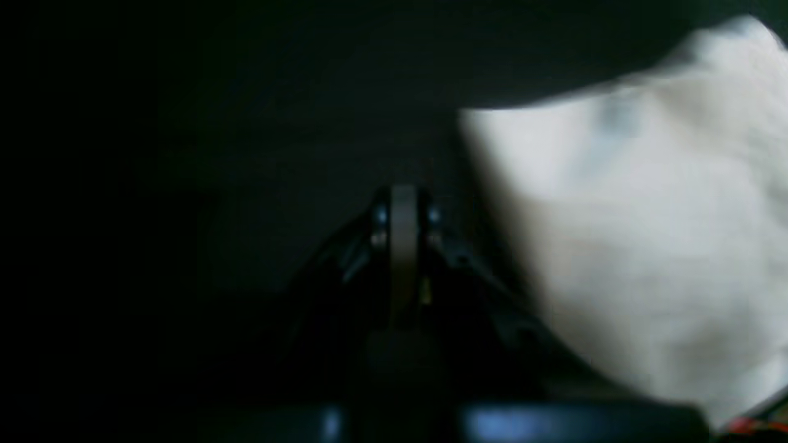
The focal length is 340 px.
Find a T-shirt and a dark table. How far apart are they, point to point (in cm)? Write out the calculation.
T-shirt: at (646, 234), depth ~ 18.4 cm
Dark table: at (247, 123), depth ~ 17.0 cm
Gap across the image ~ 22.1 cm
Depth gap = 18.4 - 17.0 = 1.4 cm
Straight-line distance = sqrt(gap across the image**2 + depth gap**2) = sqrt(22.1**2 + 1.4**2) = 22.1 cm
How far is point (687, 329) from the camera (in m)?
0.185
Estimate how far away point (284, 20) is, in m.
0.168
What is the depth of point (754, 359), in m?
0.187
